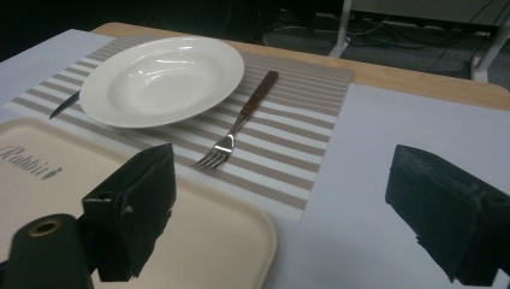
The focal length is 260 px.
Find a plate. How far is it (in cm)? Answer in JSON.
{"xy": [172, 76], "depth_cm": 39.3}
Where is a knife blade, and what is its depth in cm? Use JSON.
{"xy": [70, 101], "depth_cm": 37.2}
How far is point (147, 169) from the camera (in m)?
0.074
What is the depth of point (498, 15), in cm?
123.5
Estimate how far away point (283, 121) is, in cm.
32.0
